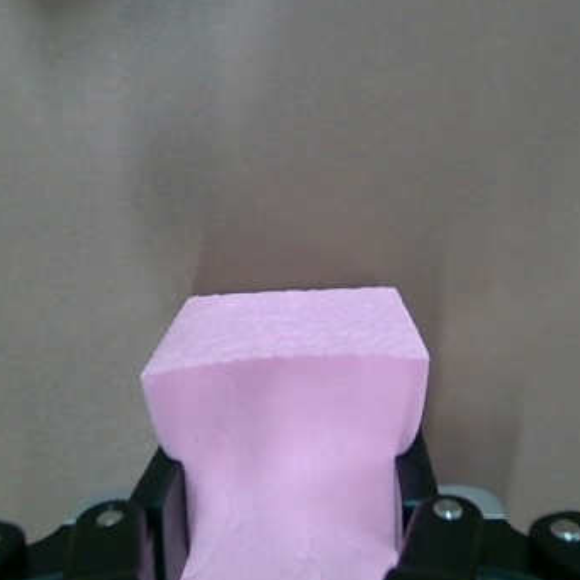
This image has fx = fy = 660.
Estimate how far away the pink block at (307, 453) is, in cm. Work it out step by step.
Actual span ≈ 4.7 cm
Opposite edges: (168, 453), (399, 453)
Apparent span = 399 - 168 = 231 px
Depth = focal length × actual span / apparent span = 660 × 4.7 / 231 = 13.4 cm
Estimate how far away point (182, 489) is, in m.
0.14
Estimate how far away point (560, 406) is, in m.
0.20
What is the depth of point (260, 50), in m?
0.18
